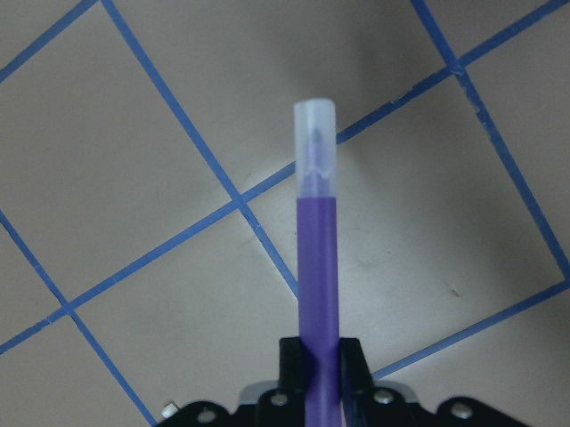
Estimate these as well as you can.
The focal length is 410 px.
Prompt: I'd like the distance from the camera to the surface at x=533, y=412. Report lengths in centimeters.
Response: 43.7 centimeters

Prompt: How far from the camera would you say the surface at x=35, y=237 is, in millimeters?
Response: 463 millimeters

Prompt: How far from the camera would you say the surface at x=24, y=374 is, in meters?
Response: 0.507 meters

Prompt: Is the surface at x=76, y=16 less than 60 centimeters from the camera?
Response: Yes

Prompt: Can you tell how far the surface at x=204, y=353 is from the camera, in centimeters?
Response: 47.0 centimeters

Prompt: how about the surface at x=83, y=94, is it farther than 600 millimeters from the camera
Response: No

